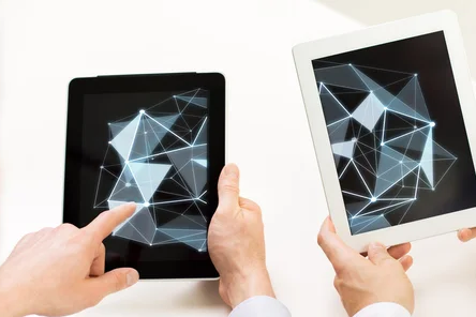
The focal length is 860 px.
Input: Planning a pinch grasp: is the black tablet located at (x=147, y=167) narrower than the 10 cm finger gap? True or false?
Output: false
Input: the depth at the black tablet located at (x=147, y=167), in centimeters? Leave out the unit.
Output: 100
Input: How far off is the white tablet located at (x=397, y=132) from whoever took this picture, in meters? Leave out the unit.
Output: 0.99
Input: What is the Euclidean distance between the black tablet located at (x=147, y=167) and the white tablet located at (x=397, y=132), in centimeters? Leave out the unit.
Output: 29
